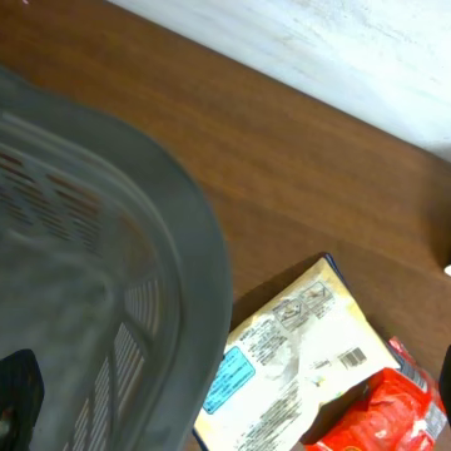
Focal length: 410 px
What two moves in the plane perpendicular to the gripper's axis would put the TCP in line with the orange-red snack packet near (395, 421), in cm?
Right 15.5 cm, then down 29.1 cm

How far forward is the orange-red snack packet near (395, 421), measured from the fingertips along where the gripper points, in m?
Approximately 0.214 m

